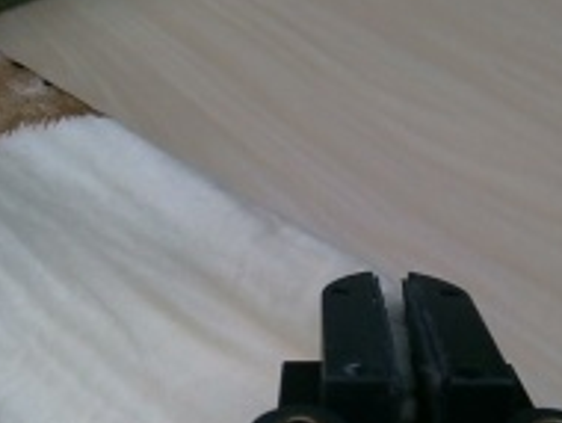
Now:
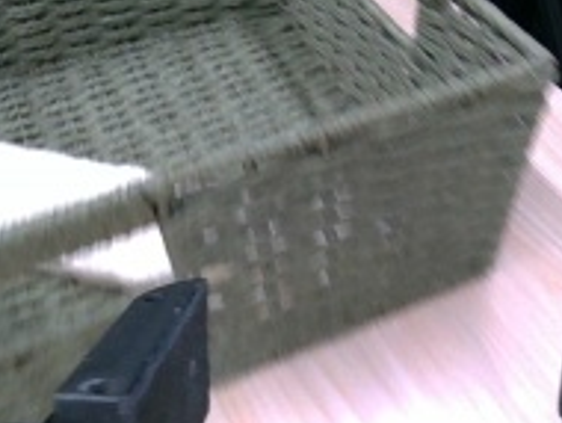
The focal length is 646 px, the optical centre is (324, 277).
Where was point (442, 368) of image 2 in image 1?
out of view
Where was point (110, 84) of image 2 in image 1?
out of view
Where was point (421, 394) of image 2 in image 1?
out of view
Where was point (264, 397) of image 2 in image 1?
out of view
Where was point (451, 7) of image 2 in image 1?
out of view
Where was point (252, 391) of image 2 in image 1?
out of view
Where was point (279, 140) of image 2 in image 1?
out of view
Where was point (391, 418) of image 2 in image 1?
out of view
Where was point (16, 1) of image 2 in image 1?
out of view
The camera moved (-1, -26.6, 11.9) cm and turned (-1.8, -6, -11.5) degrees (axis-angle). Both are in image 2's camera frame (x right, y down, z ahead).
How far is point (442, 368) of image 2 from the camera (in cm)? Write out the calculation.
Same point in image 1: out of view, so can't triangulate
Depth ~ 29.0 cm
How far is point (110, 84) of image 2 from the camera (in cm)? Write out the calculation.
Same point in image 1: out of view, so can't triangulate
Depth ~ 40.3 cm
